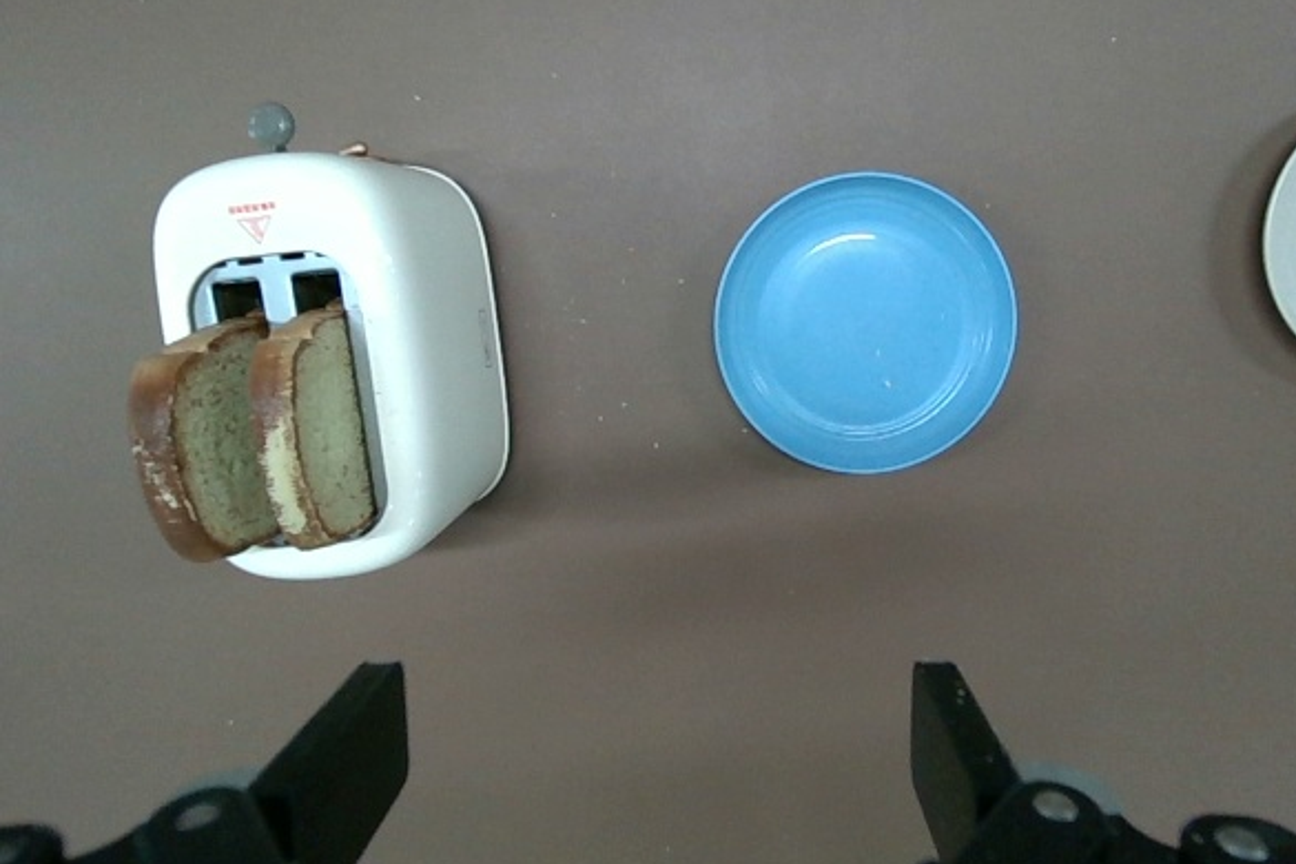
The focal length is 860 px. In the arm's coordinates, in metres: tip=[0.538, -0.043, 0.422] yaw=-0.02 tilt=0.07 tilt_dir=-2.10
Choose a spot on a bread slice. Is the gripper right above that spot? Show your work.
Bread slice: at (189, 406)
Going straight down, the gripper lands at: (722, 355)
Gap right in the picture ≈ -0.228 m
Gap up in the picture ≈ 0.012 m, ignoring height (the point only appears below the landing spot because of the viewpoint)
Picture right, in the arm's axes = (cos(yaw), sin(yaw)) = (cos(-0.02), sin(-0.02)) = (1.000, -0.020)
Picture up, in the arm's axes = (-sin(yaw), cos(yaw)) = (0.020, 1.000)
Move = gap right * picture right + gap up * picture up = -0.228 * (1.000, -0.020) + 0.012 * (0.020, 1.000) = (-0.228, 0.017) m
Goal = tip + move = (0.538, -0.043) + (-0.228, 0.017) = (0.310, -0.026) m
Length of the move = sqrt((-0.228)^2 + 0.017^2) = 0.229 m
Lined up (within 0.02 m)? 0.229 >= 0.02, so no
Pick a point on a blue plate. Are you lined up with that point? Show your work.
Blue plate: at (865, 313)
Going straight down, the gripper lands at: (722, 355)
Gap right in the picture ≈ 0.096 m
Gap up in the picture ≈ 0.026 m
Picture right, in the arm's axes = (cos(yaw), sin(yaw)) = (cos(-0.02), sin(-0.02)) = (1.000, -0.020)
Picture up, in the arm's axes = (-sin(yaw), cos(yaw)) = (0.020, 1.000)
Move = gap right * picture right + gap up * picture up = 0.096 * (1.000, -0.020) + 0.026 * (0.020, 1.000) = (0.097, 0.024) m
Goal = tip + move = (0.538, -0.043) + (0.097, 0.024) = (0.635, -0.019) m
Length of the move = sqrt(0.097^2 + 0.024^2) = 0.100 m
Lined up (within 0.02 m)? 0.100 >= 0.02, so no
